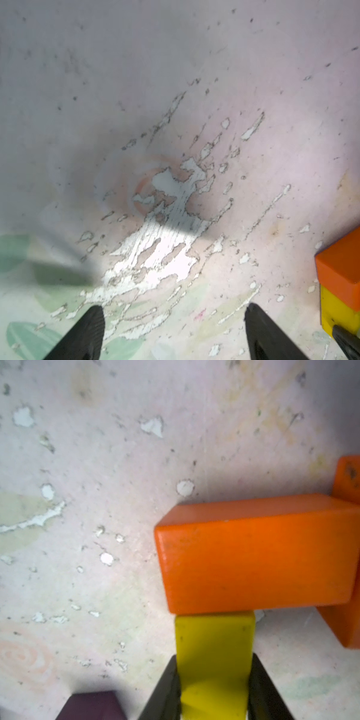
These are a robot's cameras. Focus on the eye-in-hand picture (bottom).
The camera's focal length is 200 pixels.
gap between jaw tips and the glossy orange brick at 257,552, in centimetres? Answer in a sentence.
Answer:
The glossy orange brick at 257,552 lies roughly 6.1 cm from the fingertips.
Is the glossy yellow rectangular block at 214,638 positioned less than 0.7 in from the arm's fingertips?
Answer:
no
